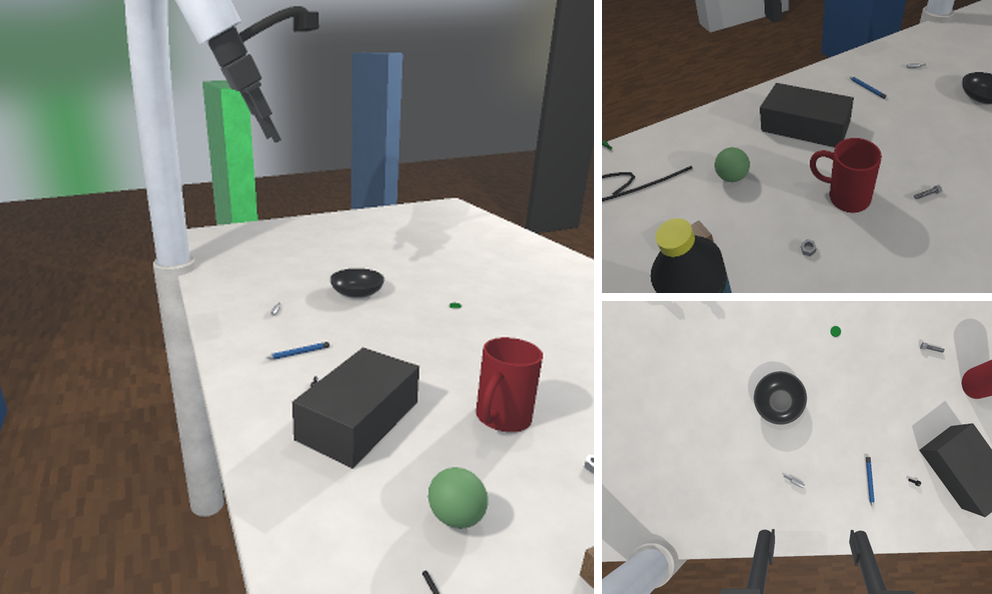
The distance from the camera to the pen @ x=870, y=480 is 450 millimetres.
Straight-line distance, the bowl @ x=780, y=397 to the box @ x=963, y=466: 373 millimetres.
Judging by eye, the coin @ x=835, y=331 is 453 millimetres from the camera.
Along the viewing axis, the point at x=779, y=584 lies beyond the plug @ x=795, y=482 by 695 millimetres.
